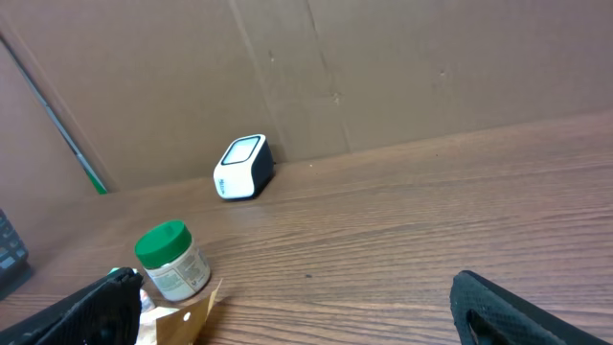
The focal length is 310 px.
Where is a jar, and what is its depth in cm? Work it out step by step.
Position in the image: (169, 254)
Edges: (153, 228), (193, 294)
Size in the image = sqrt((193 - 153)^2 + (294 - 228)^2) = 77 px
Actual size: about 10.0 cm
Distance = focal length * actual size / size in the image = 310 * 10.0 / 77 = 40.3 cm
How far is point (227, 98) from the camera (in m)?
0.687
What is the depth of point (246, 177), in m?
0.577
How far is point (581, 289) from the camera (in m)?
0.249
